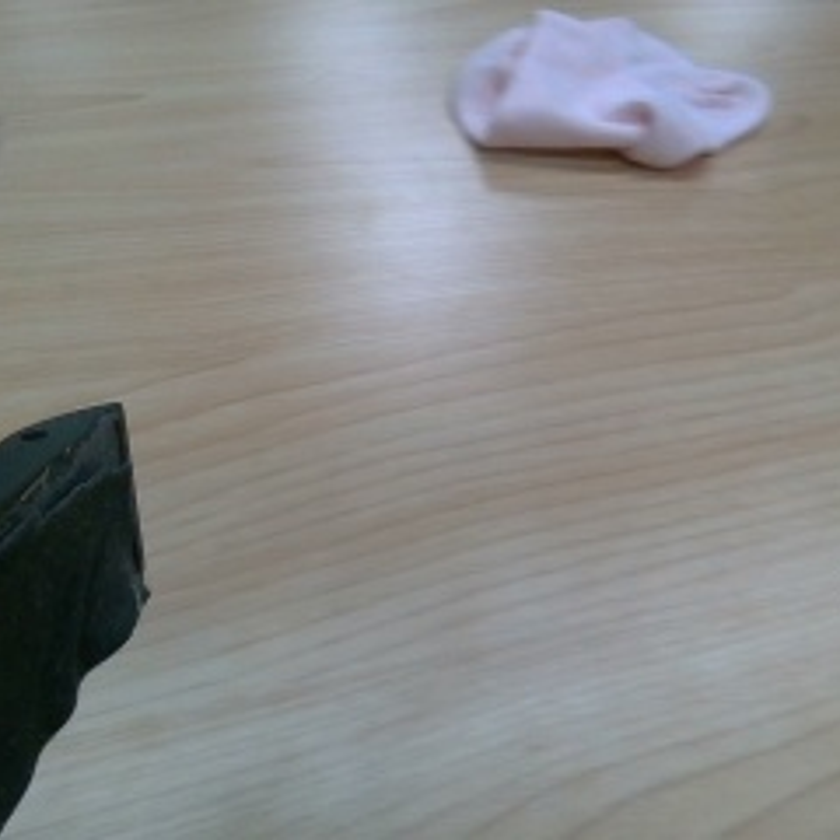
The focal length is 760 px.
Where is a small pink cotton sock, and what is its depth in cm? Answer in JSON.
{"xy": [572, 82], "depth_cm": 26.8}
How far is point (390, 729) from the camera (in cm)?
13.5
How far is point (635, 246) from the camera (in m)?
0.235
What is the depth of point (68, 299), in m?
0.203
